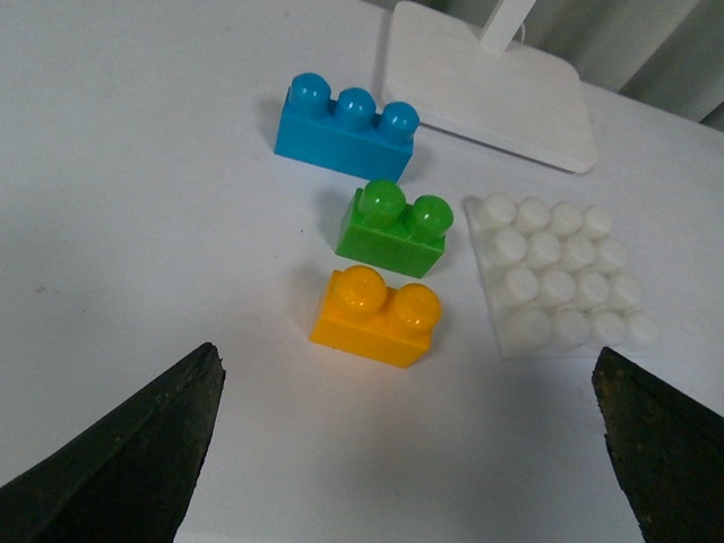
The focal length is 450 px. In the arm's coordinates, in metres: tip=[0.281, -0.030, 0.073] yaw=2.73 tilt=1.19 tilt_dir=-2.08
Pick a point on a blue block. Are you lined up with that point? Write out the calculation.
Blue block: pixel (341, 135)
Where the gripper would land, going straight down: (295, 504)
Offset right in the picture: about 0.001 m
Offset up in the picture: about 0.220 m
Picture right, in the arm's axes = (cos(yaw), sin(yaw)) = (cos(2.73), sin(2.73)) = (-0.916, 0.400)
Picture up, in the arm's axes = (-sin(yaw), cos(yaw)) = (-0.400, -0.916)
Move = offset right * picture right + offset up * picture up = 0.001 * (-0.916, 0.400) + 0.220 * (-0.400, -0.916) = (-0.089, -0.201) m
New position = tip + move = (0.281, -0.030) + (-0.089, -0.201) = (0.192, -0.231) m
Distance to move = sqrt((-0.089)^2 + (-0.201)^2) = 0.220 m
Lined up (within 0.02 m)? 0.220 >= 0.02, so no
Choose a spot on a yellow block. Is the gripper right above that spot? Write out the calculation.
Yellow block: pixel (368, 319)
Where the gripper would land, going straight down: (295, 504)
Offset right in the picture: about 0.023 m
Offset up in the picture: about 0.082 m
Picture right, in the arm's axes = (cos(yaw), sin(yaw)) = (cos(2.73), sin(2.73)) = (-0.916, 0.400)
Picture up, in the arm's axes = (-sin(yaw), cos(yaw)) = (-0.400, -0.916)
Move = offset right * picture right + offset up * picture up = 0.023 * (-0.916, 0.400) + 0.082 * (-0.400, -0.916) = (-0.054, -0.066) m
New position = tip + move = (0.281, -0.030) + (-0.054, -0.066) = (0.227, -0.096) m
Distance to move = sqrt((-0.054)^2 + (-0.066)^2) = 0.085 m
Lined up (within 0.02 m)? 0.085 >= 0.02, so no
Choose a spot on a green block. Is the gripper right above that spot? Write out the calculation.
Green block: pixel (393, 234)
Where the gripper would land, going straight down: (295, 504)
Offset right in the picture: about 0.039 m
Offset up in the picture: about 0.145 m
Picture right, in the arm's axes = (cos(yaw), sin(yaw)) = (cos(2.73), sin(2.73)) = (-0.916, 0.400)
Picture up, in the arm's axes = (-sin(yaw), cos(yaw)) = (-0.400, -0.916)
Move = offset right * picture right + offset up * picture up = 0.039 * (-0.916, 0.400) + 0.145 * (-0.400, -0.916) = (-0.094, -0.117) m
New position = tip + move = (0.281, -0.030) + (-0.094, -0.117) = (0.187, -0.147) m
Distance to move = sqrt((-0.094)^2 + (-0.117)^2) = 0.150 m
Lined up (within 0.02 m)? 0.150 >= 0.02, so no
